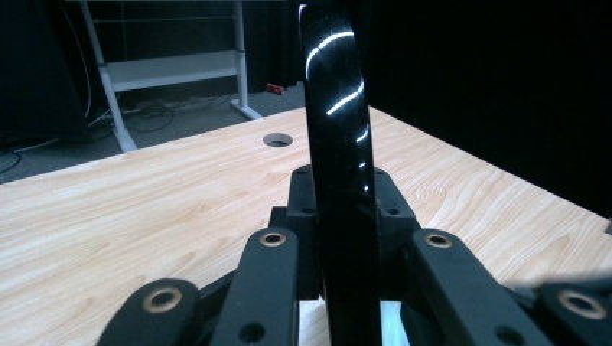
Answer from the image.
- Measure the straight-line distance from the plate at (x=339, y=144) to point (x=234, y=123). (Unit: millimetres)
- about 1887 mm
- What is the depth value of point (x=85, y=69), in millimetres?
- about 1513 mm
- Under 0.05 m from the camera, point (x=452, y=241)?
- no
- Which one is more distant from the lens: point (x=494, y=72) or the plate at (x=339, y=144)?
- point (x=494, y=72)
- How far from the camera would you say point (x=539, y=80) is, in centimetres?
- about 59.6 cm
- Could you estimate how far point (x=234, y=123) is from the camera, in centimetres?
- about 188.2 cm
